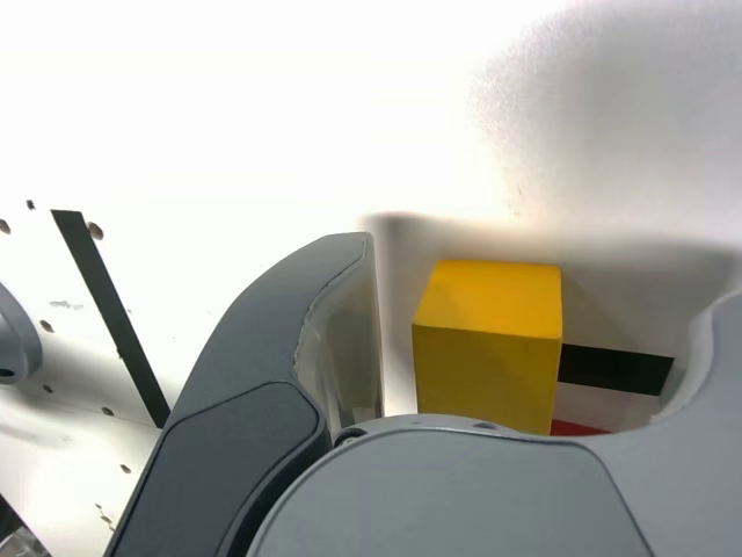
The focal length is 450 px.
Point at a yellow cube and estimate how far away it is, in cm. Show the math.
Pixel: (488, 318)
Endpoints: (413, 335), (559, 351)
Apparent span = √((559 - 413)² + (351 - 335)²) = 147 px
True span ≈ 3.9 cm
Distance = focal length · true span / apparent span = 450 · 3.9 / 147 = 11.9 cm
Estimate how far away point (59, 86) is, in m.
0.175
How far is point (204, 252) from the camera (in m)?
0.196
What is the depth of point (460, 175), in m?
0.143
